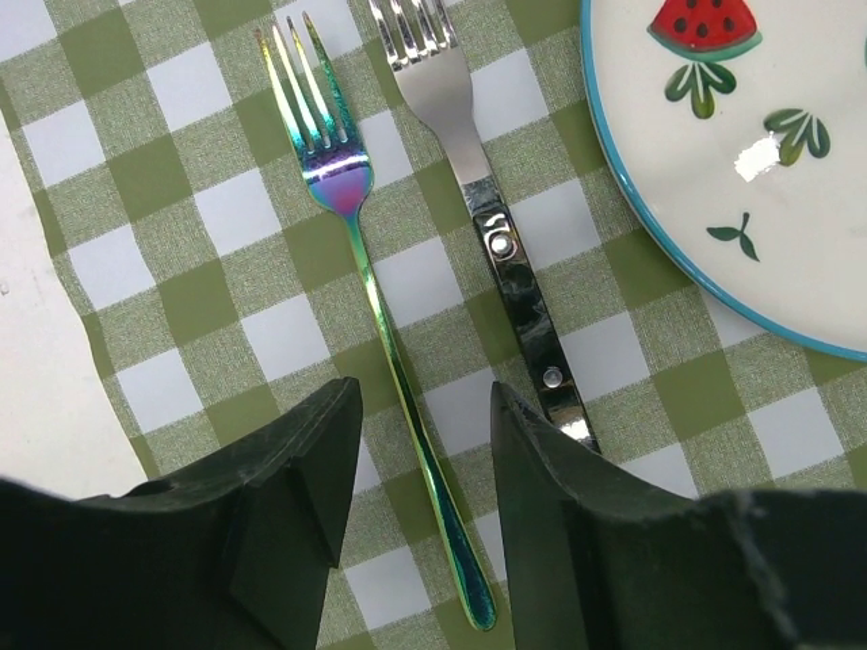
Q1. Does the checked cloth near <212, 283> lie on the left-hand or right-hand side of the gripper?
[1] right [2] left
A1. 2

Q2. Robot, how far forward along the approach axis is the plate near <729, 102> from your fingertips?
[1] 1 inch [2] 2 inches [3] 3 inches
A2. 3

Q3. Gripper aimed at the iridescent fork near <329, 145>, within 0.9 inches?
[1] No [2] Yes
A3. 1

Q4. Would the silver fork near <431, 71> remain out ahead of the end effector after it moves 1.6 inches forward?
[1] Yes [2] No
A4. 1

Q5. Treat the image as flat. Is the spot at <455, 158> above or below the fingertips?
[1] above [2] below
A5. 1

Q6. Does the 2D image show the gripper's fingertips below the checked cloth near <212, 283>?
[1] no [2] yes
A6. 2

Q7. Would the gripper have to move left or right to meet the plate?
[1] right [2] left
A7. 1

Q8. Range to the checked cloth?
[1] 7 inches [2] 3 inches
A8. 1

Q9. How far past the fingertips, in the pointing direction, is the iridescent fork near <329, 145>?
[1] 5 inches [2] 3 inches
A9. 2

